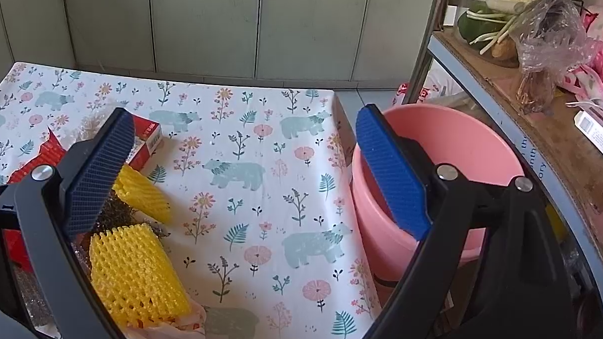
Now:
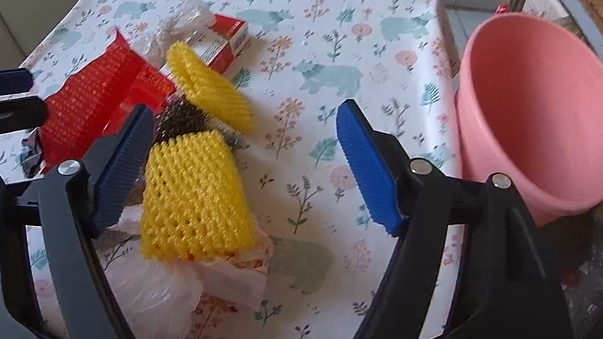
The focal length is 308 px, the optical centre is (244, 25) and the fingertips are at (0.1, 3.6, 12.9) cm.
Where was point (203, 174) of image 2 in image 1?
[140, 259]
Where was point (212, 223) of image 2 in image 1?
[155, 296]
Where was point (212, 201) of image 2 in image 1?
[152, 279]
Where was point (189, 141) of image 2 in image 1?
[123, 232]
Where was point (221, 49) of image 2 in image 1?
[139, 149]
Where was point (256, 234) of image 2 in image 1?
[191, 303]
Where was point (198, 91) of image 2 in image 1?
[127, 191]
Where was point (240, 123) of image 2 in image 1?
[161, 215]
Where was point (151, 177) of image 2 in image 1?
[95, 261]
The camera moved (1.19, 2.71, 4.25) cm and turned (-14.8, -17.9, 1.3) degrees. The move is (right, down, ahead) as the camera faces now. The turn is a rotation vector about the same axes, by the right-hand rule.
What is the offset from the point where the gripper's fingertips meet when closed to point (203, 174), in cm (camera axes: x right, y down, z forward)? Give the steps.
Same point in image 1: (140, 259)
Lens distortion: too large to triangulate
Depth ≈ 15.5 cm
Right of the camera ≈ -2.3 cm
Down from the camera ≈ 8.3 cm
Offset = (right, down, depth) − fingertips = (-2.3, 8.3, 15.5) − (0.1, 3.6, 12.9) = (-2.4, 4.7, 2.6) cm
If I closed now, would that point be between the fingertips? no
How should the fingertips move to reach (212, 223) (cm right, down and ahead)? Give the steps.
Same point in image 1: (155, 296)
Lens distortion: too large to triangulate
Depth ≈ 12.8 cm
Right of the camera ≈ -1.6 cm
Down from the camera ≈ 9.8 cm
Offset = (right, down, depth) − fingertips = (-1.6, 9.8, 12.8) − (0.1, 3.6, 12.9) = (-1.7, 6.2, -0.1) cm
If I closed now, would that point be between the fingertips? no
